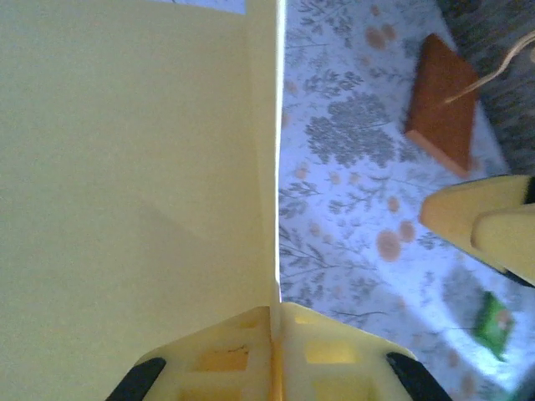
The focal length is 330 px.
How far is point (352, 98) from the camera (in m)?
0.421
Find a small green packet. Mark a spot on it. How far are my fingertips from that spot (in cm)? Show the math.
Where the fingertips would meet: at (276, 320), depth ~ 9.4 cm
Small green packet: at (495, 323), depth ~ 43.0 cm
Forward = object depth - fingertip depth = 43.0 - 9.4 = 33.6 cm
Right of the fingertips ~ 29.8 cm
Down from the fingertips ~ 12.9 cm
Distance = sqrt(forward**2 + right**2 + down**2) = sqrt(33.6**2 + 29.8**2 + 12.9**2) = 46.7 cm
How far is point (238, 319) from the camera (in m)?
0.081
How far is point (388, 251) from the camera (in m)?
0.389
